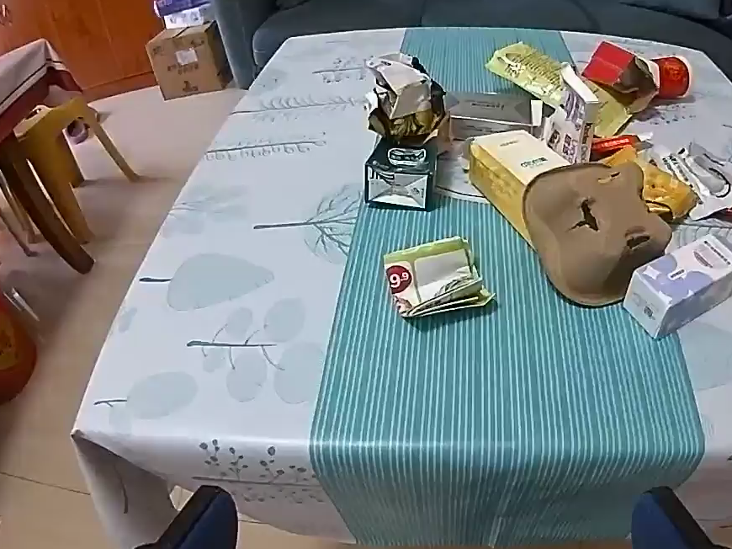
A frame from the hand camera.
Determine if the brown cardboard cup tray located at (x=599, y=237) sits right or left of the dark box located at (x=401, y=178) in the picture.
Right.
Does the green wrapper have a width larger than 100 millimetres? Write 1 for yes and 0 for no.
0
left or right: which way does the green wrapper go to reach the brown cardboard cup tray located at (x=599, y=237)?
Right.
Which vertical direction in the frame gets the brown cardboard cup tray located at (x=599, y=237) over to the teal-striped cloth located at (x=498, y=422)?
Down.
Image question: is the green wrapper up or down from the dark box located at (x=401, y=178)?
Down.
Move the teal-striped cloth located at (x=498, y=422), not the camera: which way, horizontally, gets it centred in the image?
Left.
